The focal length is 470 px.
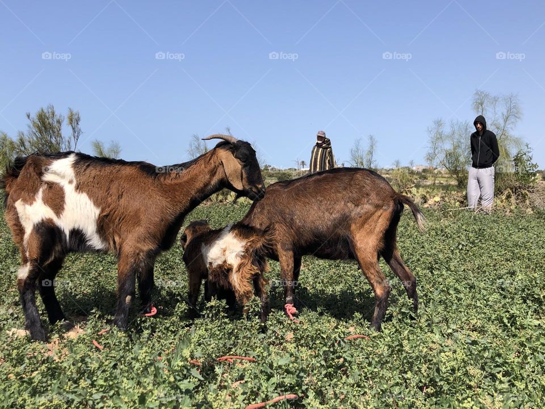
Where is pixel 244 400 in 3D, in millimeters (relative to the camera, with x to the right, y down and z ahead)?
(-208, 1480, 3510)

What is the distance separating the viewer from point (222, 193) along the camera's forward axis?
2012cm

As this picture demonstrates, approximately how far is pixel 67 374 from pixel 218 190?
8.67 feet

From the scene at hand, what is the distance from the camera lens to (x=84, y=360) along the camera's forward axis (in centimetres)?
399

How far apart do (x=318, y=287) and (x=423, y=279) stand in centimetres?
160

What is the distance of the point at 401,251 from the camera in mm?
9047

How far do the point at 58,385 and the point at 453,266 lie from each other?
6.18m

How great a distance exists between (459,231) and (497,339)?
6238 mm

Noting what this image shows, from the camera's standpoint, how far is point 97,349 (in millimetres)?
4559

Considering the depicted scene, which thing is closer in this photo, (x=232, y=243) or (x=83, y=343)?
(x=83, y=343)

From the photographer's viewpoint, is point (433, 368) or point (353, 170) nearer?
point (433, 368)

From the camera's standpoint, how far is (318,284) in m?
7.20

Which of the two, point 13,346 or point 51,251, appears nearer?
point 13,346

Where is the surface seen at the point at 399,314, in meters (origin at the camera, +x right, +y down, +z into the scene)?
(1.43, 1.24, 5.22)

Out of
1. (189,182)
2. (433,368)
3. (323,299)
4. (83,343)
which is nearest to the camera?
(433,368)

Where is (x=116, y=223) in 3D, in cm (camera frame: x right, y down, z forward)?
(-175, 21, 523)

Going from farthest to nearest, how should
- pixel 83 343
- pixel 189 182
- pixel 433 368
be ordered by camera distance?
pixel 189 182, pixel 83 343, pixel 433 368

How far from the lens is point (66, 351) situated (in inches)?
177

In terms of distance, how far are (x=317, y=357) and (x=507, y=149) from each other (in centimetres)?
1795

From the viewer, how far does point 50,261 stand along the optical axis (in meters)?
5.43

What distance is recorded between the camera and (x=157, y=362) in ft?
12.5

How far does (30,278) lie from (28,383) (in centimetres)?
206

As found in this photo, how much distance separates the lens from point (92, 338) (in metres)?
4.68
